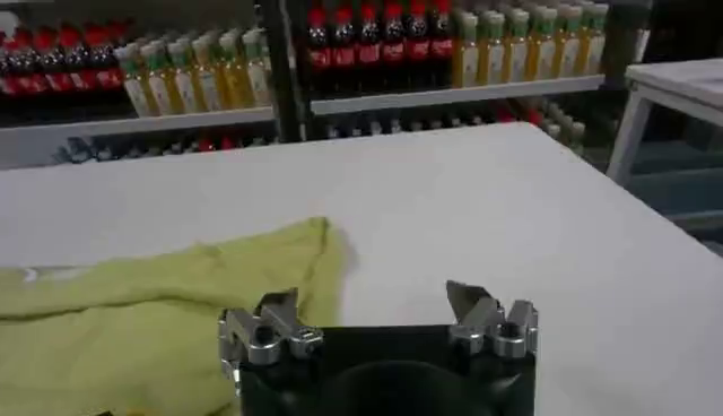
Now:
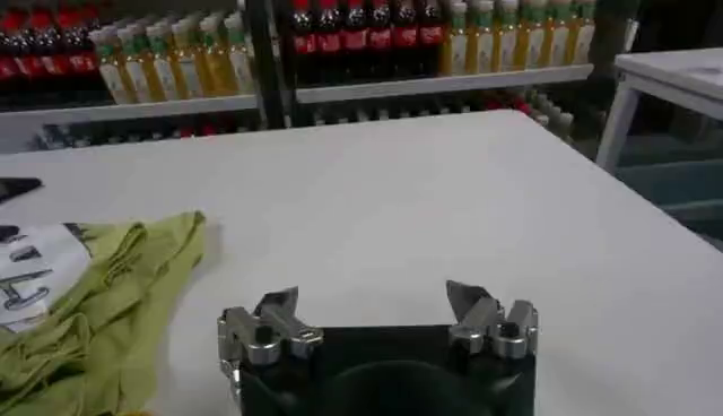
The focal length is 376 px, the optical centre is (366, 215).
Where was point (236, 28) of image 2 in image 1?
[254, 44]
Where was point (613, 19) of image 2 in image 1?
[624, 30]
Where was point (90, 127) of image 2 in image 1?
[113, 139]
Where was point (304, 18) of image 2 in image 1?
[319, 33]
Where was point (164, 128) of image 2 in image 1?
[183, 139]
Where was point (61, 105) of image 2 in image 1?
[87, 119]
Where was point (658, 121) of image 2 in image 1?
[670, 129]
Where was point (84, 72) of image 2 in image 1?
[109, 88]
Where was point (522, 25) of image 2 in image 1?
[532, 37]
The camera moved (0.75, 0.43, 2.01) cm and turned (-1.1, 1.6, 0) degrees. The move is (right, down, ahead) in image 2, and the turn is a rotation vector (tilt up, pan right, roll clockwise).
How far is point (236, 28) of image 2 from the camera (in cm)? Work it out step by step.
Same point in image 1: (254, 44)
Lens distortion: small
With the camera's turn undone = (254, 44) rotated by (1.1, -1.6, 0) degrees = (241, 34)
Parallax in y = 34 - 28 = 6 px, too small to triangulate
Depth by eye: about 101.9 cm
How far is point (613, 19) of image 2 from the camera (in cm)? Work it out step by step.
Same point in image 1: (624, 30)
Lens distortion: small
With the camera's turn undone = (624, 30) rotated by (1.1, -1.6, 0) degrees = (611, 24)
Parallax in y = 24 - 19 = 5 px, too small to triangulate
Depth by eye: about 100.0 cm
